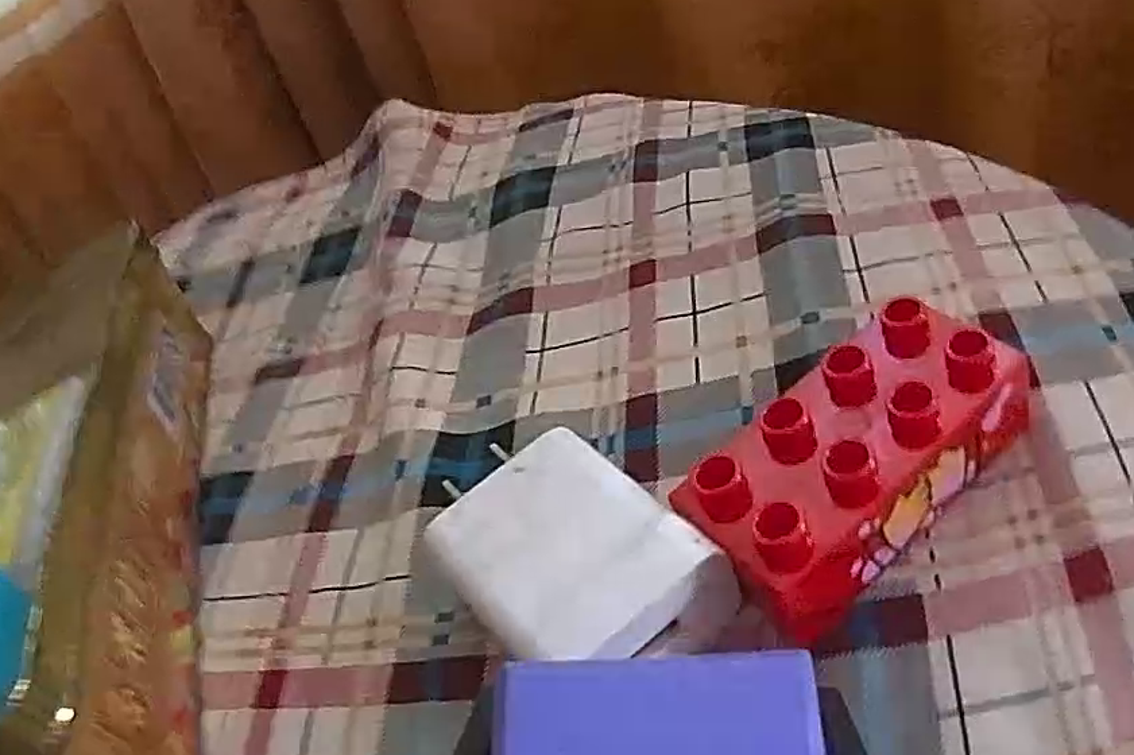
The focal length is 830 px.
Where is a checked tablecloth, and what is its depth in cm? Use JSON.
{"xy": [1118, 689], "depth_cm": 11.3}
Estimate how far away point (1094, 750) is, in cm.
10.9
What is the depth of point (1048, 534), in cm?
13.4
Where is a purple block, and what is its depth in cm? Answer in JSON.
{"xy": [662, 746], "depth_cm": 9.3}
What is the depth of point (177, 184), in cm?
61.6
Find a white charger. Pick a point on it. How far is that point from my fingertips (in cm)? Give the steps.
Where the fingertips would meet: pixel (661, 728), depth ≈ 12.9 cm
White charger: pixel (572, 568), depth ≈ 13.6 cm
Ahead = object depth - fingertip depth = 13.6 - 12.9 = 0.7 cm
Right of the fingertips ≈ -1.5 cm
Down from the fingertips ≈ -2.5 cm
Straight-line distance = √(ahead² + right² + down²) = √(0.7² + (-1.5)² + (-2.5)²) = 3.0 cm
